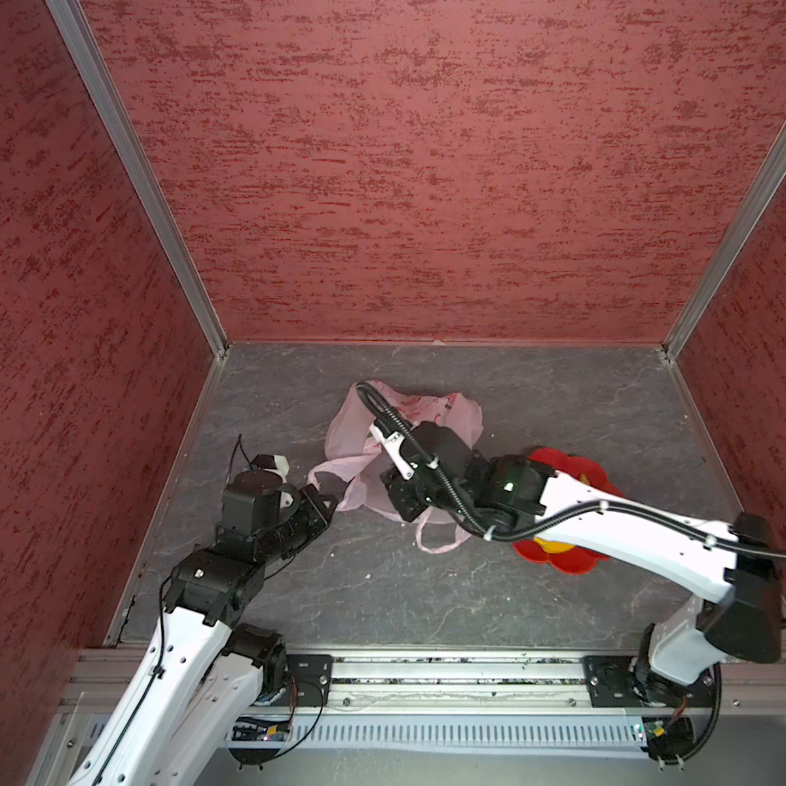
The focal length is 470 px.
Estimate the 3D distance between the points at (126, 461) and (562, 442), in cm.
88.4
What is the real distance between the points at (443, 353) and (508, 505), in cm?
76.2
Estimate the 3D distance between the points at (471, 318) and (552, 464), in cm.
73.2
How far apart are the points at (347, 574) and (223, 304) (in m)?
0.73
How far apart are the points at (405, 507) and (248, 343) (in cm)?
80.5
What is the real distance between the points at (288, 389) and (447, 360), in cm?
39.7
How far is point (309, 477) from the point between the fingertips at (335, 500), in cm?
6.2
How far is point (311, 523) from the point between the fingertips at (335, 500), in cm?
10.3
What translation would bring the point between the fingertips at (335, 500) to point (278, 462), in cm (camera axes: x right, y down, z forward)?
-7.5, -7.0, -5.3
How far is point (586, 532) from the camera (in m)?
0.49
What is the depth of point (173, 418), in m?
1.06
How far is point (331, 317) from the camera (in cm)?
120.8
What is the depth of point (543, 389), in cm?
115.4
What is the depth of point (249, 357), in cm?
121.1
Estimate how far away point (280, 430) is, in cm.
106.9
